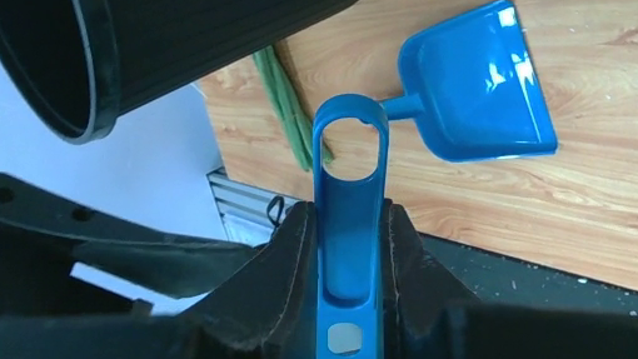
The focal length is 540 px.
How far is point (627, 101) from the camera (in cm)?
36.9
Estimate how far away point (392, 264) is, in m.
0.09
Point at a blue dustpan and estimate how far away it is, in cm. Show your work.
Position in the image: (472, 100)
Opposite edges: (438, 24), (482, 159)
Size in the image = √((482 - 438)² + (159 - 24)²) = 142 px
True size ≈ 12.3 cm
Distance = focal length × true size / size in the image = 540 × 12.3 / 142 = 46.8 cm
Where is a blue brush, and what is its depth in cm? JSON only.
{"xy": [347, 198], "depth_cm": 13.1}
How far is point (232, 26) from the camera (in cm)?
36.5
